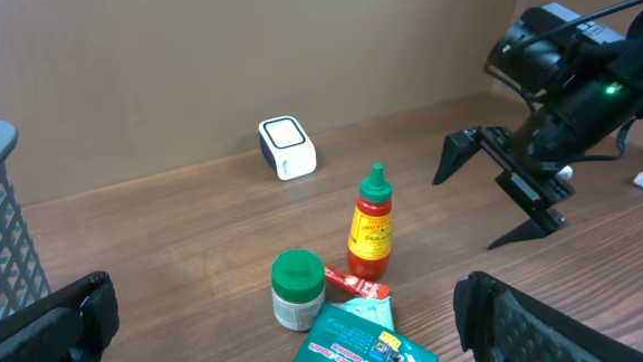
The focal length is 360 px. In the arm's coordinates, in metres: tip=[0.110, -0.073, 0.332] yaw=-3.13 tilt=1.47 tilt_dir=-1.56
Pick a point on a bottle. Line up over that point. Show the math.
Bottle: at (371, 231)
Going straight down, the gripper lands: below the picture
Offset right in the picture ~ 0.096 m
Offset up in the picture ~ 0.290 m
Picture right, in the arm's axes = (cos(yaw), sin(yaw)) = (cos(-3.13), sin(-3.13)) = (-1.000, -0.012)
Picture up, in the arm's axes = (-sin(yaw), cos(yaw)) = (0.012, -1.000)
Move = offset right * picture right + offset up * picture up = 0.096 * (-1.000, -0.012) + 0.290 * (0.012, -1.000) = (-0.093, -0.291) m
Goal = tip + move = (0.110, -0.073) + (-0.093, -0.291) = (0.017, -0.364) m
Distance to move = sqrt((-0.093)**2 + (-0.291)**2) = 0.305 m
Lined up before moving (within 0.02 m)? 0.305 >= 0.02, so no
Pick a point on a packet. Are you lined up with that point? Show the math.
Packet: at (346, 339)
Going straight down, the gripper lands: below the picture
Offset right in the picture ~ 0.051 m
Offset up in the picture ~ 0.169 m
Picture right, in the arm's axes = (cos(yaw), sin(yaw)) = (cos(-3.13), sin(-3.13)) = (-1.000, -0.012)
Picture up, in the arm's axes = (-sin(yaw), cos(yaw)) = (0.012, -1.000)
Move = offset right * picture right + offset up * picture up = 0.051 * (-1.000, -0.012) + 0.169 * (0.012, -1.000) = (-0.049, -0.170) m
Goal = tip + move = (0.110, -0.073) + (-0.049, -0.170) = (0.061, -0.243) m
Distance to move = sqrt((-0.049)**2 + (-0.170)**2) = 0.177 m
Lined up (within 0.02 m)? 0.177 >= 0.02, so no
